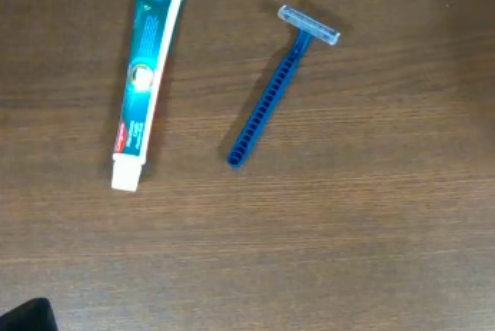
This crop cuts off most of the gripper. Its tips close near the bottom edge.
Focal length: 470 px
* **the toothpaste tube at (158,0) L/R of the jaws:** left
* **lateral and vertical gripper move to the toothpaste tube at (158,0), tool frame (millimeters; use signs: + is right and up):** -90, 27
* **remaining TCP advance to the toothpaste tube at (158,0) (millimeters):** 271
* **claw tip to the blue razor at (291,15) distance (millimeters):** 256
